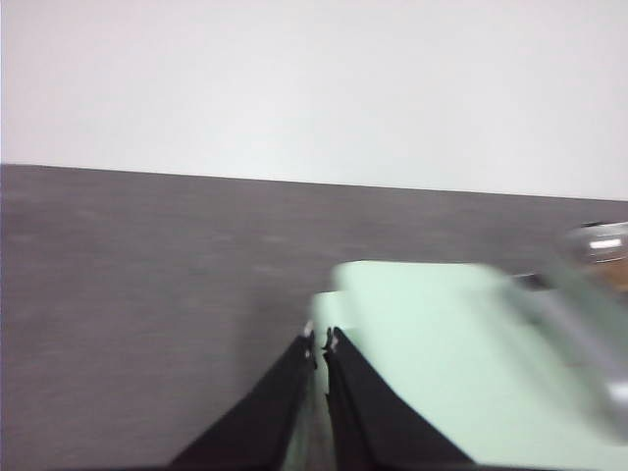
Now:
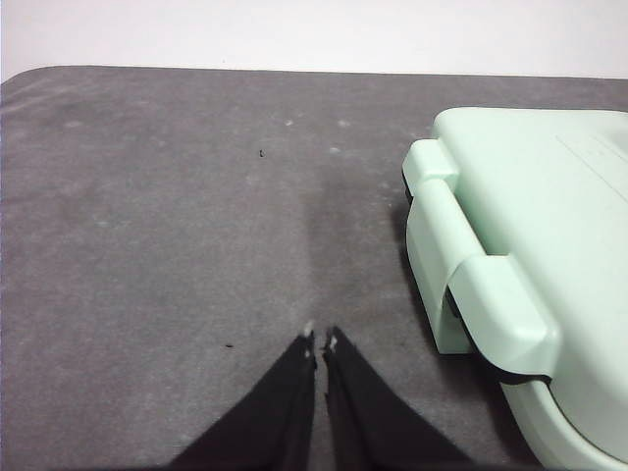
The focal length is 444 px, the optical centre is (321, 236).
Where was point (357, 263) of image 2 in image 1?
hidden
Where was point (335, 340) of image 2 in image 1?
on the gripper
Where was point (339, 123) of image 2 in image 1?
[267, 238]
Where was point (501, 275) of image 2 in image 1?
hidden
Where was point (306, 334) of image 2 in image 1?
on the gripper
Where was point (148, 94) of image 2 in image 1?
[93, 203]
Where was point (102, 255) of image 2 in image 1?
[61, 385]
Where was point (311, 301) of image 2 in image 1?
hidden
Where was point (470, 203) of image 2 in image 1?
hidden
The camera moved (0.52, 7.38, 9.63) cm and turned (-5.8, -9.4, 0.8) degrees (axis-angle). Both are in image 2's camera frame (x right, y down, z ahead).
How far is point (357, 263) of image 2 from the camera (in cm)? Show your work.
Same point in image 1: hidden, so can't triangulate
Depth: about 32.1 cm
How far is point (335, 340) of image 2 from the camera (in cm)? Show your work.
Same point in image 1: it moves with the camera, so can't triangulate
Depth: about 11.3 cm
